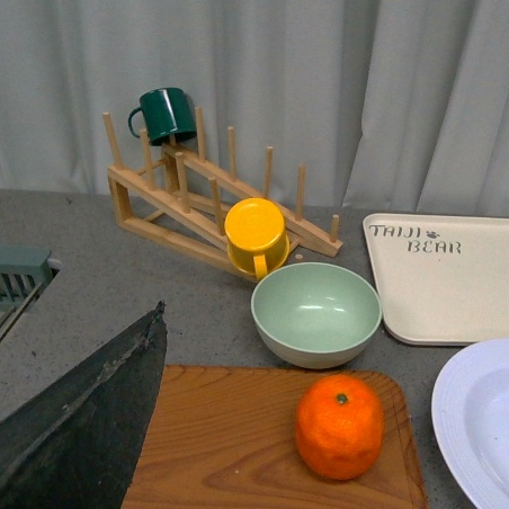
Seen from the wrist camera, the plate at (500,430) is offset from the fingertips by 16.8 cm right.
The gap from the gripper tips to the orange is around 25.4 cm.
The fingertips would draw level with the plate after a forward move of 19.3 cm.
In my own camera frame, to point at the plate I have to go down.
